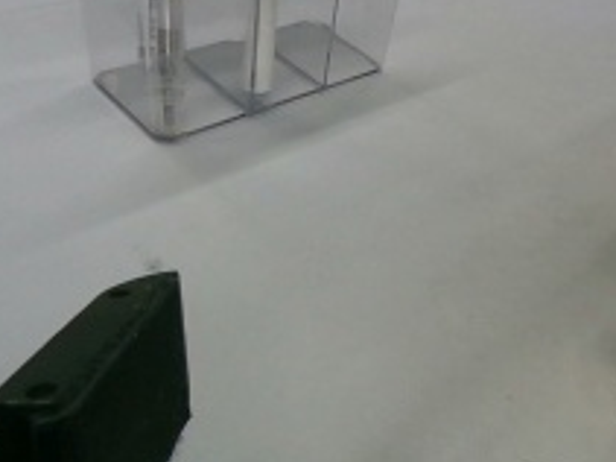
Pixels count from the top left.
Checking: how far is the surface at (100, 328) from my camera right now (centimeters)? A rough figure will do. 8 centimeters from the camera.
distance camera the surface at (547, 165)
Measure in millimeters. Looks like 277 millimeters.
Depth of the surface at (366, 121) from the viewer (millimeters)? Looks like 285 millimeters.
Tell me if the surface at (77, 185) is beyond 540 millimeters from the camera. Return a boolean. false
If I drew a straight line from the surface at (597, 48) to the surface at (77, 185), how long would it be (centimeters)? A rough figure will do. 31 centimeters or so.
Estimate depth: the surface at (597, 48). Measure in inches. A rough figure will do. Roughly 15 inches.
